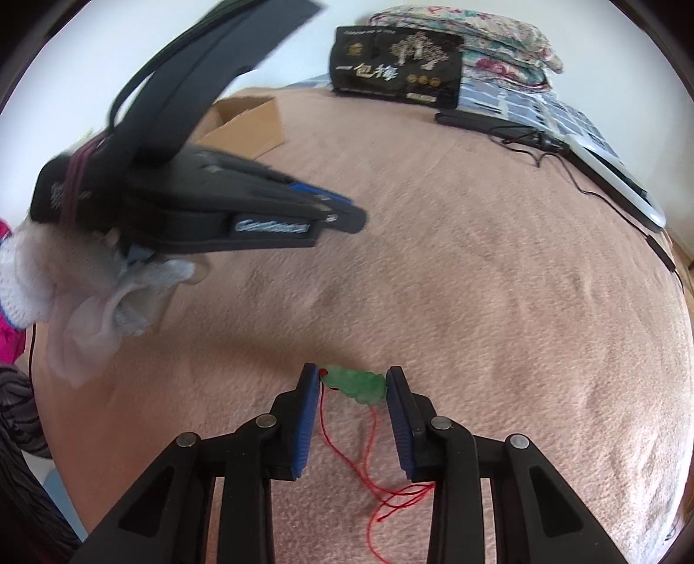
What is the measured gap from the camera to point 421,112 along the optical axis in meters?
0.331

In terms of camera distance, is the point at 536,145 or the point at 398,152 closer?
the point at 398,152

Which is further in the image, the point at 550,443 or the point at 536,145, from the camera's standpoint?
the point at 536,145

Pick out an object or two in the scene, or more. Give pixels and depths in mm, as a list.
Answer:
- green jade pendant (357, 383): 122 mm

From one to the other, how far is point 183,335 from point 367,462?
0.137 m

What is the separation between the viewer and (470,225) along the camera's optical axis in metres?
0.187

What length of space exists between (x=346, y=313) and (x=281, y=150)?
23.6cm

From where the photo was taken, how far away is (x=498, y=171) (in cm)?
23.5

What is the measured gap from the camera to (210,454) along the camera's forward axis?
63 millimetres

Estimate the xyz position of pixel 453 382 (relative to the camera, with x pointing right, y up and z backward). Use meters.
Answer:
(0.055, -0.042, -0.128)

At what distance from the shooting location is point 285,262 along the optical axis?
17.7 cm

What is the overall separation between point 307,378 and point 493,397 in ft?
0.318

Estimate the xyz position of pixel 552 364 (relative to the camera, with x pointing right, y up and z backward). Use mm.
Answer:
(123, -38, -124)

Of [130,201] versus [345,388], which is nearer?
[130,201]

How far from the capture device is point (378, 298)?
0.516 ft

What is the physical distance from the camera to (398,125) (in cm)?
30.0

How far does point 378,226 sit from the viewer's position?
0.190m

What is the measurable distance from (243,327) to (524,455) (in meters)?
0.153
